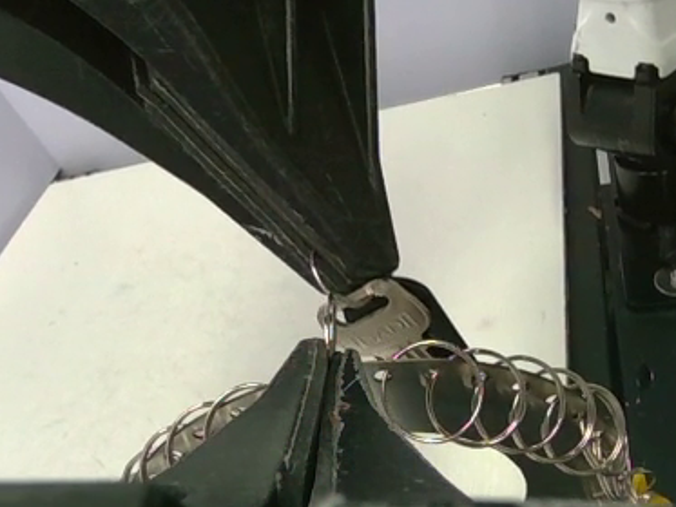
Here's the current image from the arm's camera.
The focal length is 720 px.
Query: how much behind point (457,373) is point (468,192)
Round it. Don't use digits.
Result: fifty centimetres
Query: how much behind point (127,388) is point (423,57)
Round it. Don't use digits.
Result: eighteen centimetres
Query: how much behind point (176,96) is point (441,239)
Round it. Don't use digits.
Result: forty-eight centimetres
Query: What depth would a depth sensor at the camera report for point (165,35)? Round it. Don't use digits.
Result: fifteen centimetres
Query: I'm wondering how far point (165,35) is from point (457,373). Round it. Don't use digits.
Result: ten centimetres
